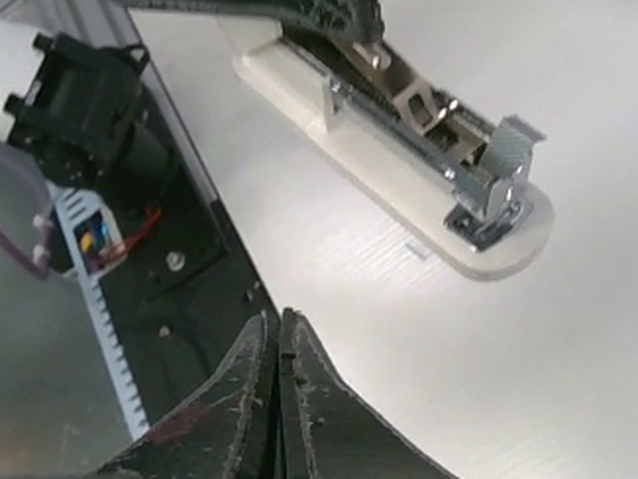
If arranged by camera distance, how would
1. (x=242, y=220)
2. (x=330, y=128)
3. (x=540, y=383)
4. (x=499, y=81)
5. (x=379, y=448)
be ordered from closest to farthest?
(x=379, y=448) → (x=330, y=128) → (x=540, y=383) → (x=499, y=81) → (x=242, y=220)

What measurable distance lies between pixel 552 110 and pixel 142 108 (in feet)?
1.078

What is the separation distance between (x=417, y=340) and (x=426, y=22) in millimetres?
242

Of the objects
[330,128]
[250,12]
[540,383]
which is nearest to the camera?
[250,12]

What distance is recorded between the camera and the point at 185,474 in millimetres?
75

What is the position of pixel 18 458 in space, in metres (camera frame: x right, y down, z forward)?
(-0.219, 0.160, 0.556)

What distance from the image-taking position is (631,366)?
429 mm

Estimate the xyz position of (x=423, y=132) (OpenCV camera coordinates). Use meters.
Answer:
(0.025, -0.026, 0.184)

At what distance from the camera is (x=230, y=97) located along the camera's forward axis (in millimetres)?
616

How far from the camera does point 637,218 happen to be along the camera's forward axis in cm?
45.9

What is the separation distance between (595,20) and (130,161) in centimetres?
33.5

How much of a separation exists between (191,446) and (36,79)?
436 mm

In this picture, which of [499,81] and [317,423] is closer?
[317,423]

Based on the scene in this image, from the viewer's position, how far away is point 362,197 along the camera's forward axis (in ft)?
1.753

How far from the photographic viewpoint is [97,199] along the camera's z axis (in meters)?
0.631

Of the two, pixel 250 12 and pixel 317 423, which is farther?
pixel 250 12

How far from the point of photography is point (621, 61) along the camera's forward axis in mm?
500

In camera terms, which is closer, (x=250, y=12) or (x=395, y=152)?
(x=250, y=12)

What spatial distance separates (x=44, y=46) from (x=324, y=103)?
0.338m

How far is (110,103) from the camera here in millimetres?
497

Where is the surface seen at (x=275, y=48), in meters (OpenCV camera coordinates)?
(-0.012, -0.051, 0.204)

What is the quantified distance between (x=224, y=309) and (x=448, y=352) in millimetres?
161

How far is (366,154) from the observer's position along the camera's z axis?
0.659 feet
